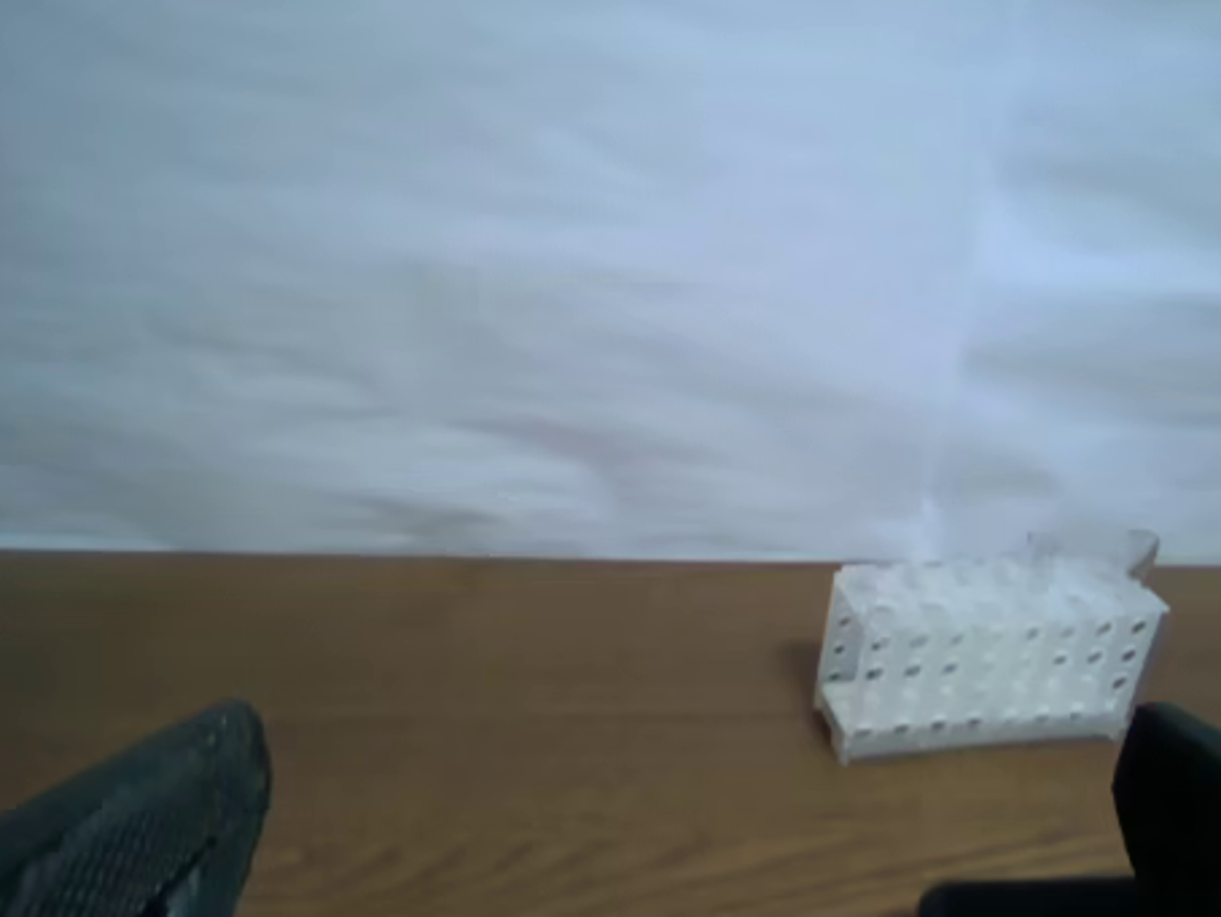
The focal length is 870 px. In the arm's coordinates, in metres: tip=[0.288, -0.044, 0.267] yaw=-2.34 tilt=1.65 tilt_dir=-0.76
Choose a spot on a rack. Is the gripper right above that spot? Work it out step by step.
Rack: at (991, 660)
Spot straight below the gripper: below the image
Gap right in the image ≈ 0.171 m
Gap up in the image ≈ 0.322 m
Image right, in the arm's axes = (cos(yaw), sin(yaw)) = (cos(-2.34), sin(-2.34)) = (-0.696, -0.718)
Image up, in the arm's axes = (-sin(yaw), cos(yaw)) = (0.718, -0.696)
Move = gap right × image right + gap up × image up = 0.171 × (-0.696, -0.718) + 0.322 × (0.718, -0.696) = (0.112, -0.347) m
New position = tip + move = (0.288, -0.044) + (0.112, -0.347) = (0.400, -0.391) m
Distance to move = √(0.112² + (-0.347)²) = 0.365 m
Lined up (within 0.02 m)? 0.365 ≥ 0.02, so no
